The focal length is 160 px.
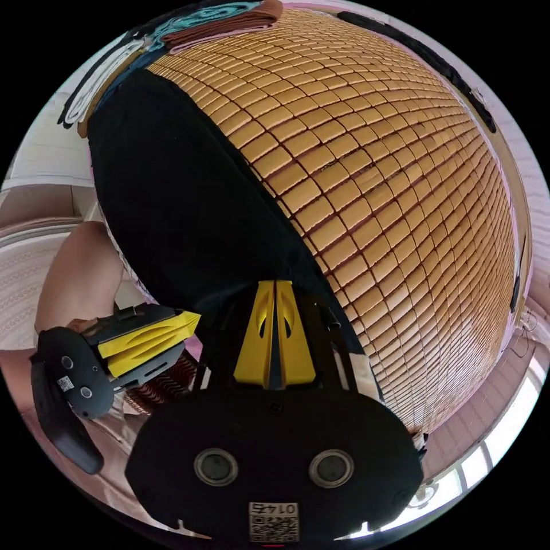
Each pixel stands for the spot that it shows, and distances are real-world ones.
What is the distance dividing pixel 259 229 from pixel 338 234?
3.06 inches

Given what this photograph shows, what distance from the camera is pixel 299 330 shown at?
0.257 ft

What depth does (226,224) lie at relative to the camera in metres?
0.144

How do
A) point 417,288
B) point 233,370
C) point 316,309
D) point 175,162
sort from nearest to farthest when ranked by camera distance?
point 233,370 → point 316,309 → point 175,162 → point 417,288

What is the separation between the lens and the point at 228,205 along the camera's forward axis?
0.139 meters

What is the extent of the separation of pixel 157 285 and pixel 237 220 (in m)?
0.129

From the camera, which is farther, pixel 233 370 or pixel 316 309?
pixel 316 309

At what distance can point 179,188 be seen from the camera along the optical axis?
5.20 inches

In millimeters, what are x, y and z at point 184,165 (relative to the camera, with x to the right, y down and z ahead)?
(-94, -119, 124)

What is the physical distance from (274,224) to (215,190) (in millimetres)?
67

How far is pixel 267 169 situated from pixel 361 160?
102mm

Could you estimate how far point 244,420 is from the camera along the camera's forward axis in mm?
39

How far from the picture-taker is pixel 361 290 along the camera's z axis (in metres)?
0.161

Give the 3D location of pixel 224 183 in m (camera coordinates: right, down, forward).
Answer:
(-0.050, -0.094, 0.132)

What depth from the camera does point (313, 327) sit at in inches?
3.13

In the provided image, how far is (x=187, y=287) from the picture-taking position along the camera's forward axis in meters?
0.161

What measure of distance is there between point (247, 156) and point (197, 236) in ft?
0.314

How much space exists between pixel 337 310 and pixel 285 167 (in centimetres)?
15.5

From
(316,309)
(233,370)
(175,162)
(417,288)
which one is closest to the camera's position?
(233,370)

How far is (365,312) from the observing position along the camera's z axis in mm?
167

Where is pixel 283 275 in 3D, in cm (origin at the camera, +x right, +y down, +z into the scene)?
(0.7, -0.6, 15.6)

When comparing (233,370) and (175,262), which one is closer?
(233,370)

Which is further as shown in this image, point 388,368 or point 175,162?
point 388,368
